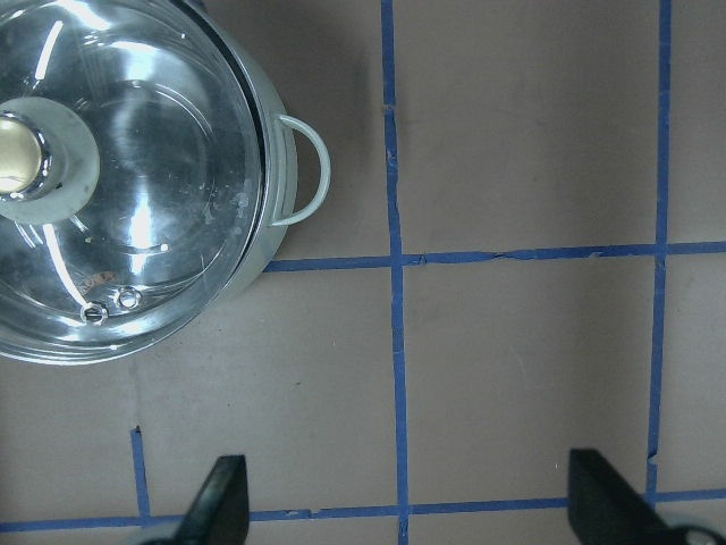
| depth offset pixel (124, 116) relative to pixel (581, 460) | 23.2 centimetres |
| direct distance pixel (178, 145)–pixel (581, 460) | 33.2 centimetres |
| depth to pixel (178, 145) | 37.3 centimetres |
